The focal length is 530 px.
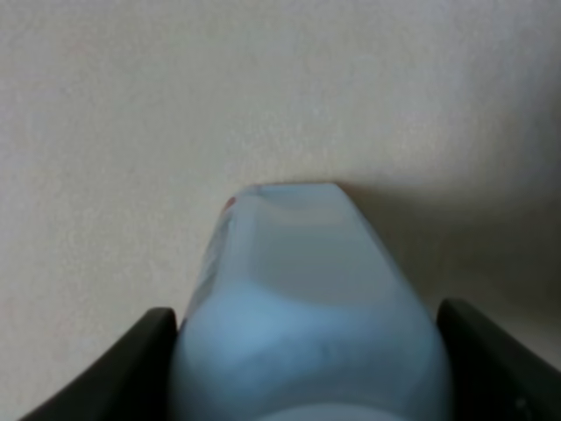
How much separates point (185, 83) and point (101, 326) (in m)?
0.083

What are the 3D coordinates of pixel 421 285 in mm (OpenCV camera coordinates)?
(44, 23, 173)

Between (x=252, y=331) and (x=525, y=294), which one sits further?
(x=525, y=294)

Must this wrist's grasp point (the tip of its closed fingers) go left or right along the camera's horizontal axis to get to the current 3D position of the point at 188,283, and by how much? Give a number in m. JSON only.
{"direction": "left", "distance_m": 0.035}

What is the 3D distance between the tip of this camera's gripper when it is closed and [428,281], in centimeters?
6.6

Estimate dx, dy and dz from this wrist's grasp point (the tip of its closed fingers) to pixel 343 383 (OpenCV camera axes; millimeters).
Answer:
(5, -5, -46)

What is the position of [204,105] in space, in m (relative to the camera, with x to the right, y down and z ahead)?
(-0.025, -0.033, 0.163)

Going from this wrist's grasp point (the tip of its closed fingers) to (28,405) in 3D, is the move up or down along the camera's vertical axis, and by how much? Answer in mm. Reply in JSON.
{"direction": "down", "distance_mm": 34}

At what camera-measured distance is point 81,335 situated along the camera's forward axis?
0.175 metres

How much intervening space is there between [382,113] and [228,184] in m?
0.053

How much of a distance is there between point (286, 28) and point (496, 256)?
97 millimetres

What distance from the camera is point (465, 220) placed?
0.170m

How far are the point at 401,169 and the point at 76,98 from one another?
0.335 feet

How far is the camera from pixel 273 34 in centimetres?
15.9

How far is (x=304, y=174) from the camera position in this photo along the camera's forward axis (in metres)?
0.167

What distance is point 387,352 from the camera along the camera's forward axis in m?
0.083

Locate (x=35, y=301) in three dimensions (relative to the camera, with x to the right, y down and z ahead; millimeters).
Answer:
(-80, 28, 173)

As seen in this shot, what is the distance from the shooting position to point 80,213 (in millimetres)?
169

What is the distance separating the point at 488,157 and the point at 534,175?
1.6cm

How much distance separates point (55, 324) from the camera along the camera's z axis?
0.571ft

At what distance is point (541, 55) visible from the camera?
0.162 metres

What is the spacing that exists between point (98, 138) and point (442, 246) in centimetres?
11.3

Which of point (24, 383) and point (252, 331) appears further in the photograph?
point (24, 383)

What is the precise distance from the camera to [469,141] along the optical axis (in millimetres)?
166

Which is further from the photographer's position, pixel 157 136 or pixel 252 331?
pixel 157 136
